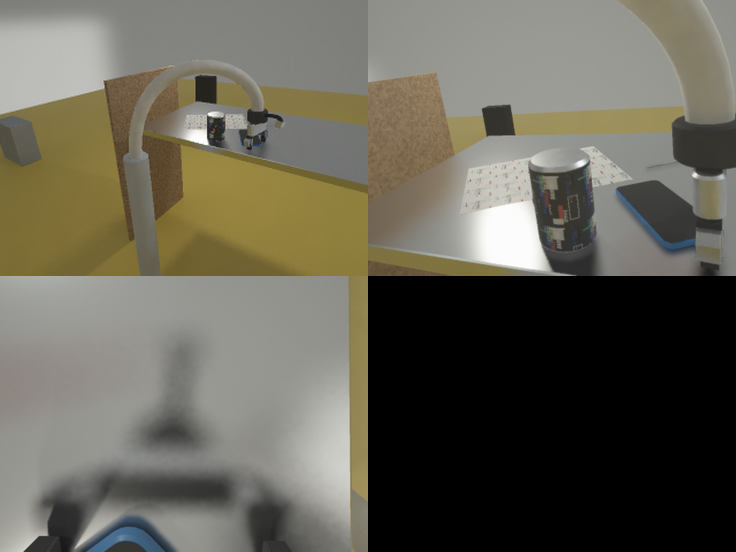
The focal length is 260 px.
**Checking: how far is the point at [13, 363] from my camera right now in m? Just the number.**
0.100

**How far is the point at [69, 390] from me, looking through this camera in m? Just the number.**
0.102

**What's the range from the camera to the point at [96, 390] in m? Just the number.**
0.102

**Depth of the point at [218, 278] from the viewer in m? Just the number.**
0.093

